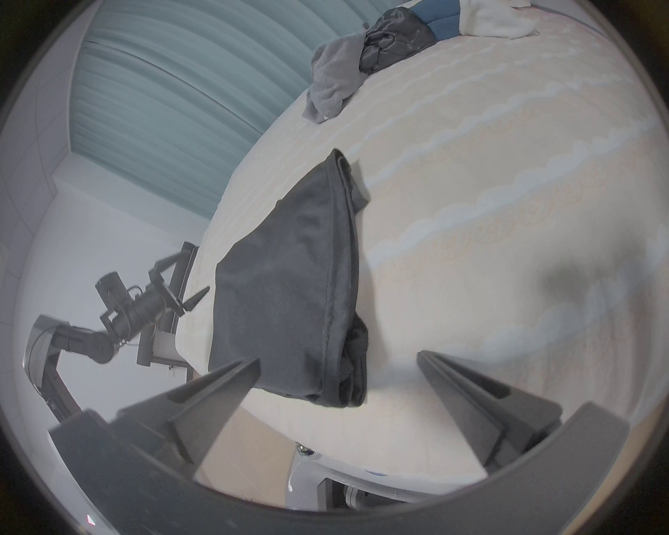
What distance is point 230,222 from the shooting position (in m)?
0.531

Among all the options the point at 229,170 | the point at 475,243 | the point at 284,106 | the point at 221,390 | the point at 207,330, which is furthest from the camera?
the point at 229,170

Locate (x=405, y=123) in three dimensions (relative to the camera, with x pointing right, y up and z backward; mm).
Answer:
(75, 151, -151)

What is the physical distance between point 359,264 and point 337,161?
110 mm

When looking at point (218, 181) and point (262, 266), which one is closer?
point (262, 266)

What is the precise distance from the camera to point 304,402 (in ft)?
0.405

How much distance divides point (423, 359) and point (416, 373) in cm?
1.1

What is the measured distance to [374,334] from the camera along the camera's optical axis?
0.354ft

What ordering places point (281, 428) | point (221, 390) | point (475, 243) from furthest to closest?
point (281, 428), point (475, 243), point (221, 390)

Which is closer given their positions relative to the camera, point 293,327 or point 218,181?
point 293,327

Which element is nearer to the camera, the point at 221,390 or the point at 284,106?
the point at 221,390

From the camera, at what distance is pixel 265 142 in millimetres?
741

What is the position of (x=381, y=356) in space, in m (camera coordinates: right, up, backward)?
(0.028, -0.053, -0.100)

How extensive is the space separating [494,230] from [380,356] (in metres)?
0.098

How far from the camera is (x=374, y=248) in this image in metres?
0.130

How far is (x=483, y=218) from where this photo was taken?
8.4 cm

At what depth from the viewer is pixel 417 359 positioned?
0.278 ft

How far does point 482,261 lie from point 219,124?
1.987 metres

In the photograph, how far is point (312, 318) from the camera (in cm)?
13.3

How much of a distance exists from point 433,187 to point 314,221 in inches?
4.28

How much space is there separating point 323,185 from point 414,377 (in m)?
0.178

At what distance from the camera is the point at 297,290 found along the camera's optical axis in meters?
0.154

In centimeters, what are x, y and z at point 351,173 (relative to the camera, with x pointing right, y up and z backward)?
(1.9, 10.1, -18.1)
